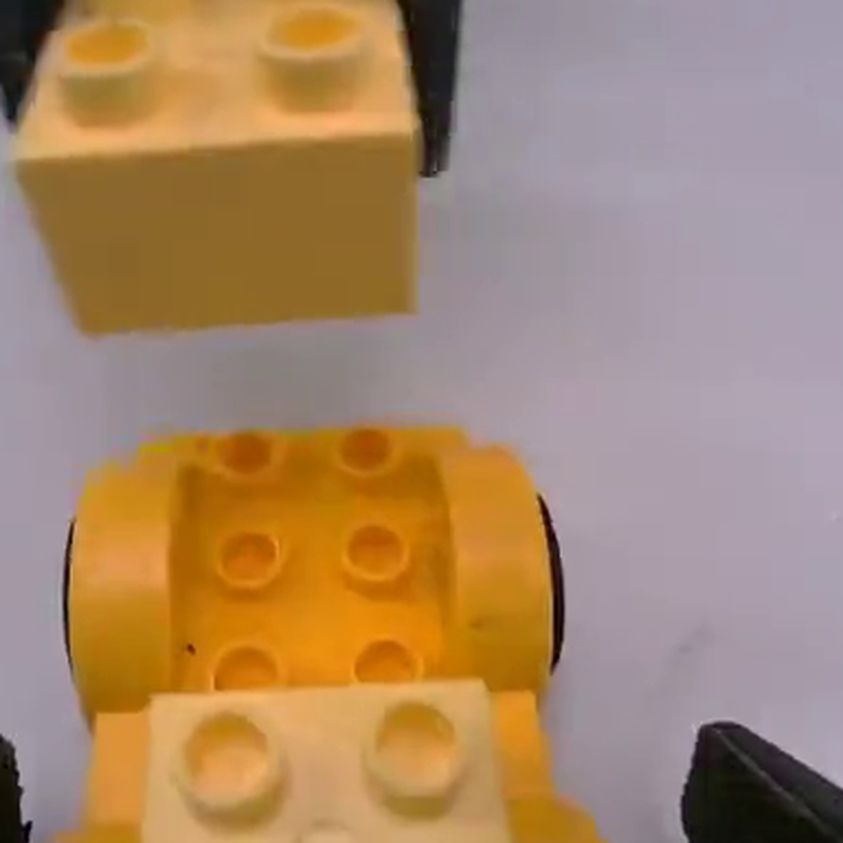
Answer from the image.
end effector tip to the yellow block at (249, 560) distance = 0.03 metres.
